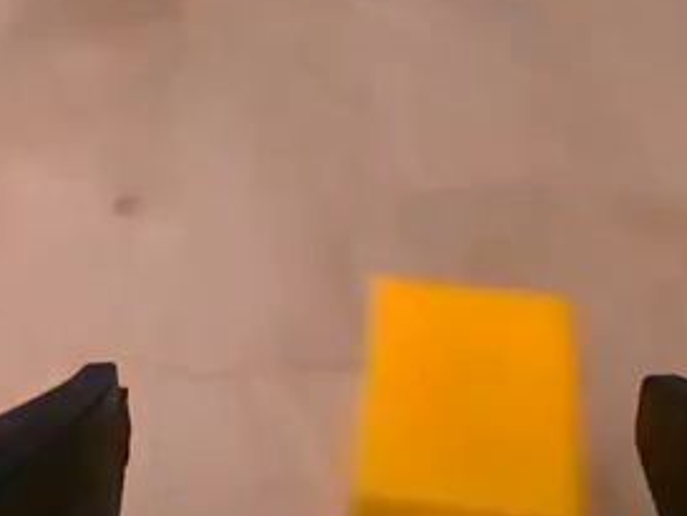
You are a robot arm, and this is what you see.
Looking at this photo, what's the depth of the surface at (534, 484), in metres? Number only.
0.107
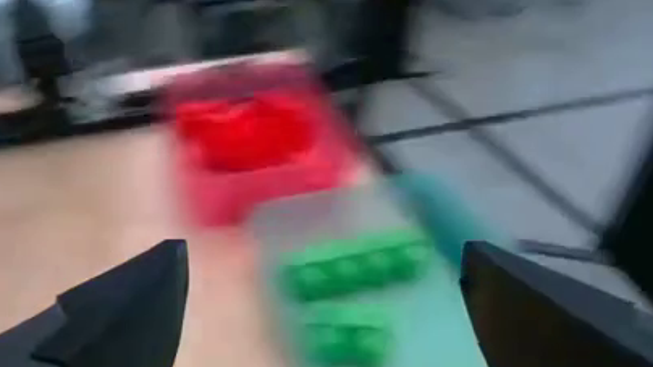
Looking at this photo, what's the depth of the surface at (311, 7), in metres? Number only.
2.740
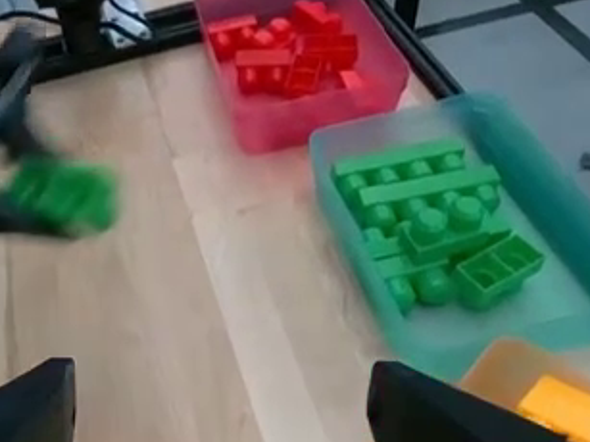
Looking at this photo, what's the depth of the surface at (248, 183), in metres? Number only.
0.659
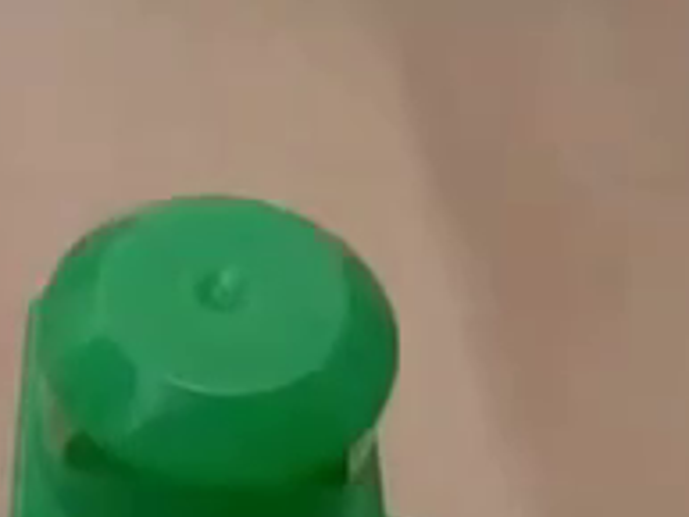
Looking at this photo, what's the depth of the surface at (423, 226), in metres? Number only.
0.228
